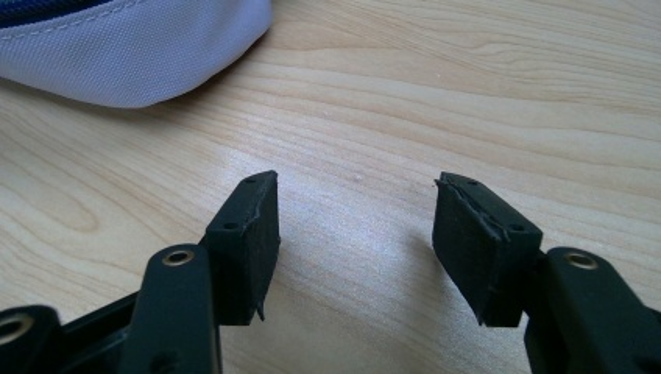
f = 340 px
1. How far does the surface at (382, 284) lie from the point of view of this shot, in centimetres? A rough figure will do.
About 10 centimetres.
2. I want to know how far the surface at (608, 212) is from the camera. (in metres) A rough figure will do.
About 0.12 metres.
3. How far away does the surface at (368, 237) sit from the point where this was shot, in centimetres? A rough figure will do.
About 11 centimetres.
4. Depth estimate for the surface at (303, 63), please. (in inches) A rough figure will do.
About 6 inches.
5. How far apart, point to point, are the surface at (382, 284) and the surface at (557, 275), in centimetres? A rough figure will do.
About 5 centimetres.
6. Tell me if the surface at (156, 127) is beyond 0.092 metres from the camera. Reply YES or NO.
YES.
